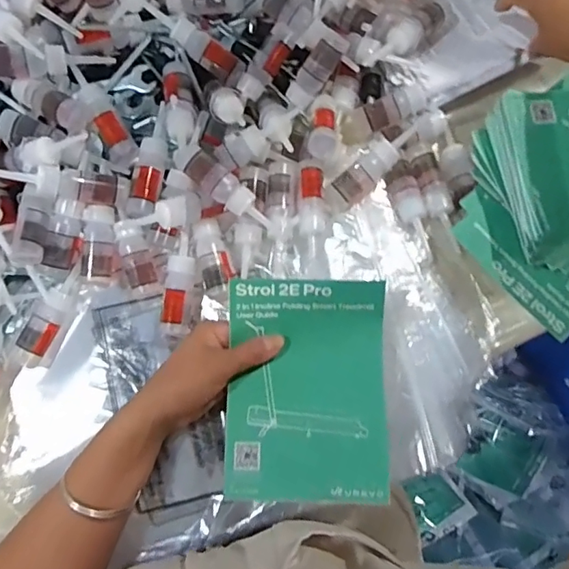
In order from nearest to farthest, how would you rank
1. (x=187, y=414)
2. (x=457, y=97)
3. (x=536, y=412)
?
(x=187, y=414), (x=457, y=97), (x=536, y=412)

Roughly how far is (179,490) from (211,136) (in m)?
0.313

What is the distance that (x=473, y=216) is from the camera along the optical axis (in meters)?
0.453

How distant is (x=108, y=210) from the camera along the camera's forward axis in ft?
1.542

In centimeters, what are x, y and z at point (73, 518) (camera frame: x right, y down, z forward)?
(-16.6, 18.4, 41.7)

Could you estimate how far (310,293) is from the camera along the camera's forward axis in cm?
42.3

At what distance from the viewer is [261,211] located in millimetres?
477

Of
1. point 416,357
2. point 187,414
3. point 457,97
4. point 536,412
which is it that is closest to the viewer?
point 187,414

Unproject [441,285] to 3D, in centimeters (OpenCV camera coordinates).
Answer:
(14.2, 0.1, 48.0)

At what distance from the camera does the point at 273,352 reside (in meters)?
0.420

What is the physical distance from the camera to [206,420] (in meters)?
0.461

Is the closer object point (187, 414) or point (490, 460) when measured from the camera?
point (187, 414)

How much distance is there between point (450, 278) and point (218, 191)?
0.740 feet

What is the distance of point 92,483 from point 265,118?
13.22 inches

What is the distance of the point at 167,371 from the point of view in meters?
0.416

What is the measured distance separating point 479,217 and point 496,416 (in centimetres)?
65.8

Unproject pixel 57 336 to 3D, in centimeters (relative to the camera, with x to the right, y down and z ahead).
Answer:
(-20.0, 4.5, 46.7)

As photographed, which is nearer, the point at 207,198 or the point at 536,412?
the point at 207,198

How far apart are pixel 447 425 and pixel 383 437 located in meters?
0.095

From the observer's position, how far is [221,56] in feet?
1.568

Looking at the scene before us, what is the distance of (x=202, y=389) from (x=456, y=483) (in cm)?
77.5

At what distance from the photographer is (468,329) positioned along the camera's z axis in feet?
1.565
